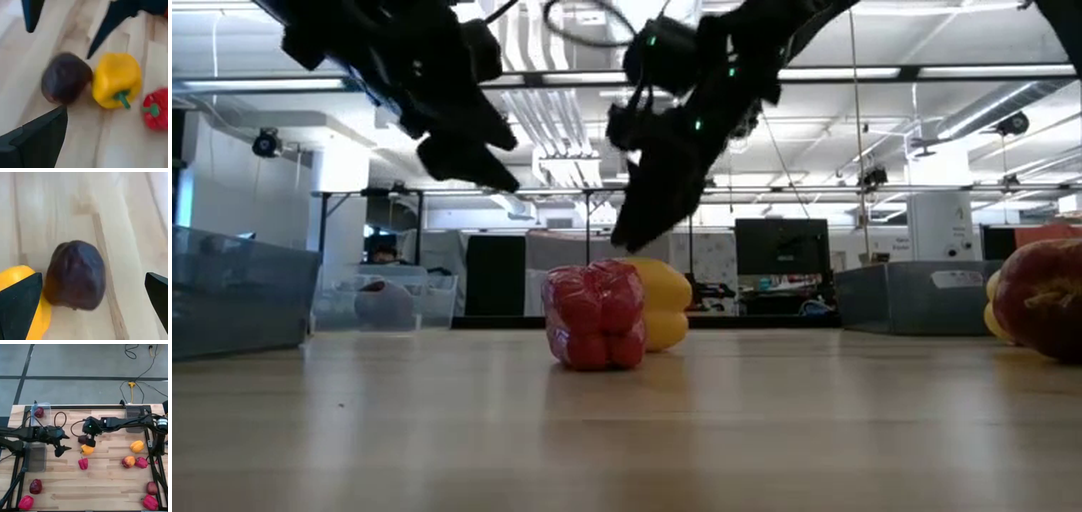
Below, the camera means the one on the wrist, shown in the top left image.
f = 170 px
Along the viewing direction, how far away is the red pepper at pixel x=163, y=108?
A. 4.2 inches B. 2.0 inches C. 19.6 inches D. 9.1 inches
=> D.
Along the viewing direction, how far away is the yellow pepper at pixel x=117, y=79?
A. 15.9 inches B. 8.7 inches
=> B.
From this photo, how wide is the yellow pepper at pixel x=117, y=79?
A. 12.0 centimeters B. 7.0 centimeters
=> B.
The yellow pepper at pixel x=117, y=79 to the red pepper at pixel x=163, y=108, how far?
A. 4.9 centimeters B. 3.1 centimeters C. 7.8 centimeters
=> C.
